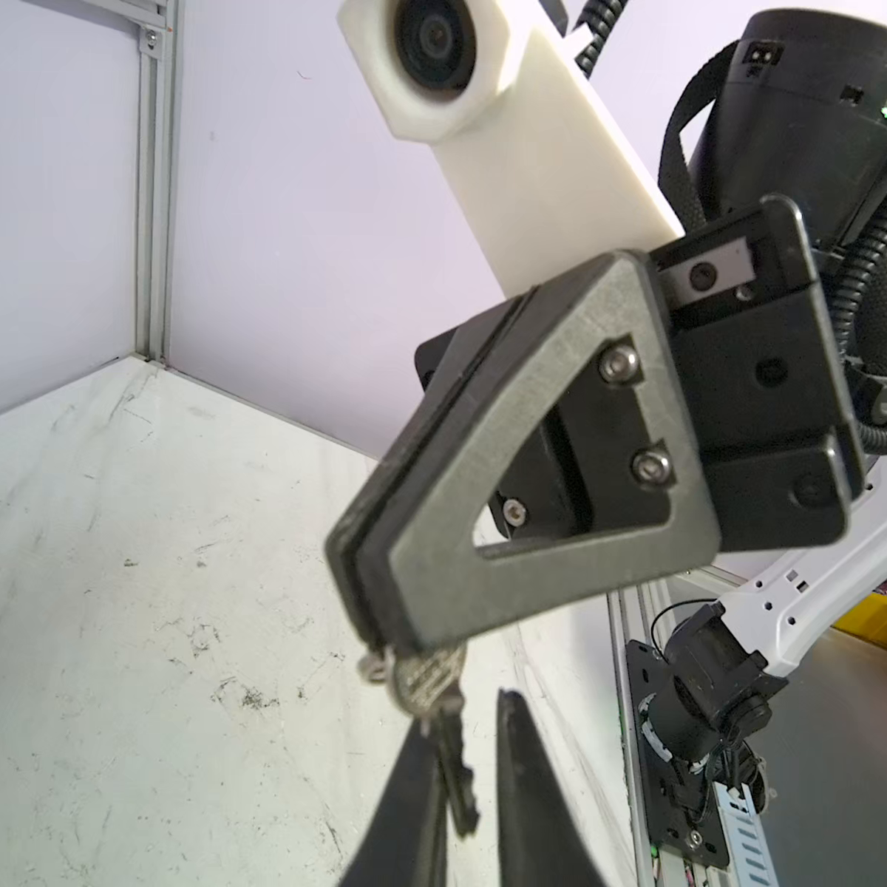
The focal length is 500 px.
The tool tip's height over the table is 31.9 centimeters.
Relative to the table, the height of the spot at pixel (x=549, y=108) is 41.4 centimeters.
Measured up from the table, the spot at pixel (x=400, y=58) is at 41.1 centimeters.
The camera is 40.6 centimeters above the table.
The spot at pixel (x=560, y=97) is 41.6 centimeters above the table.
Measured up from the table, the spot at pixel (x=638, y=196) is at 40.6 centimeters.
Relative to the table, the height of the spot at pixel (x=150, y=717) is 0.0 centimeters.
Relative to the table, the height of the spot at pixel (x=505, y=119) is 40.9 centimeters.
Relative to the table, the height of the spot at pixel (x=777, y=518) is 36.3 centimeters.
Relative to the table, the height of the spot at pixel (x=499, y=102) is 41.1 centimeters.
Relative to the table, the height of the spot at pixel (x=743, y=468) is 36.8 centimeters.
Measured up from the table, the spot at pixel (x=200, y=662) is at 0.0 centimeters.
